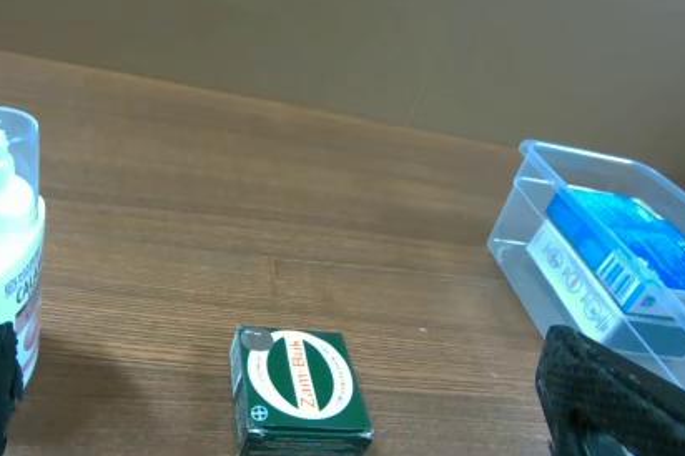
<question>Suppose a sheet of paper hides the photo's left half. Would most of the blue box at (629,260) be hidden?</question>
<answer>no</answer>
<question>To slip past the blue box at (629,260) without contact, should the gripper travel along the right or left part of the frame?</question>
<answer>left</answer>
